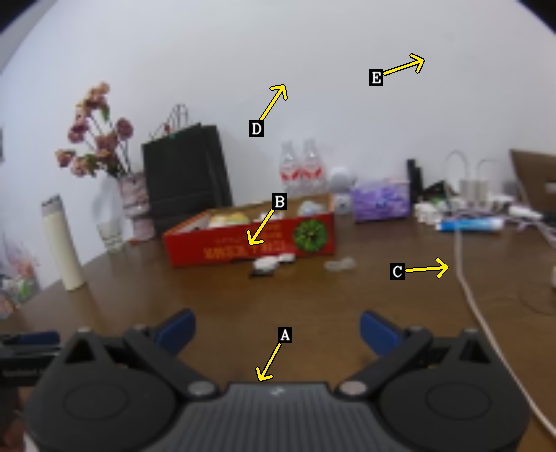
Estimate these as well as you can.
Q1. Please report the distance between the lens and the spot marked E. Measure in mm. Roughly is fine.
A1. 546 millimetres

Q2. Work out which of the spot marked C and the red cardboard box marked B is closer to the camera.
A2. The spot marked C

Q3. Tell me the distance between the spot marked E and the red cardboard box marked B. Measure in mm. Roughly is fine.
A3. 771 millimetres

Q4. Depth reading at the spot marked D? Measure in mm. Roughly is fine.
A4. 671 millimetres

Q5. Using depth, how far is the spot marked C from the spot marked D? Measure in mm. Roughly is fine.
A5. 671 millimetres

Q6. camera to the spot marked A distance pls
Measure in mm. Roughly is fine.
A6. 199 millimetres

